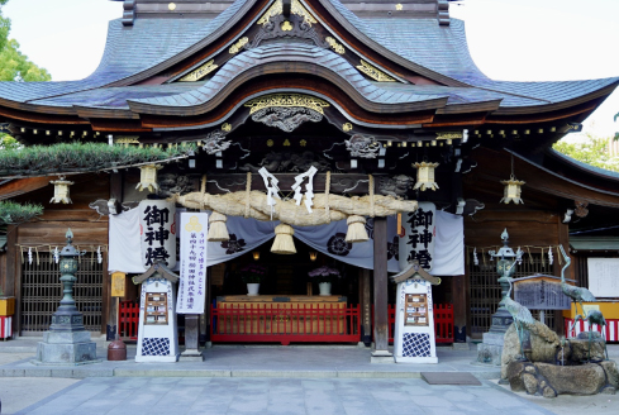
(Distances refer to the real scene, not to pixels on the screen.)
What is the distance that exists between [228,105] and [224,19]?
3474 millimetres

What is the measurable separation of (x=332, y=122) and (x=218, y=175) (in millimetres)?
2480

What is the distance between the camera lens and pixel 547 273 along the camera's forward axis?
14.8m

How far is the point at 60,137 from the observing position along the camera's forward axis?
44.3ft

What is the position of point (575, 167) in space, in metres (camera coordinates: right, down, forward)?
(6.06, -0.91, 14.88)

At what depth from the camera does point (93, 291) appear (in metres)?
14.8

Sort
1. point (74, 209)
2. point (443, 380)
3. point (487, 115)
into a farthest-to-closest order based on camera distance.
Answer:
point (74, 209) > point (487, 115) > point (443, 380)

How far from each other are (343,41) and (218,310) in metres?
6.33

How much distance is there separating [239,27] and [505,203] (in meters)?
6.72

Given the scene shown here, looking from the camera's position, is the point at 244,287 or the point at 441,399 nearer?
the point at 441,399

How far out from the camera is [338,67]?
11.5m

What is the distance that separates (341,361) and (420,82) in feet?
19.6

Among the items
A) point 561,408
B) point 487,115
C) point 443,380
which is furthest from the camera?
point 487,115

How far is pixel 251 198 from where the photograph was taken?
12.0 meters

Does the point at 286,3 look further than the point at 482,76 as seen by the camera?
No

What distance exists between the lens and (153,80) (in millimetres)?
13993

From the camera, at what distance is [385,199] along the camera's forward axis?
11982 millimetres

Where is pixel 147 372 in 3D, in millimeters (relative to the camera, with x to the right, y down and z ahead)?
(-2683, 2730, 10900)

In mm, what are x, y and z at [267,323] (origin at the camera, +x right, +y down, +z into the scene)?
(-910, 2515, 14305)

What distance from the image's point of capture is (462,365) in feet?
38.2

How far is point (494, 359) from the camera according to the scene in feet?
37.8

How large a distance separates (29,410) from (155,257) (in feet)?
16.3

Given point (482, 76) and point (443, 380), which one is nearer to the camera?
point (443, 380)
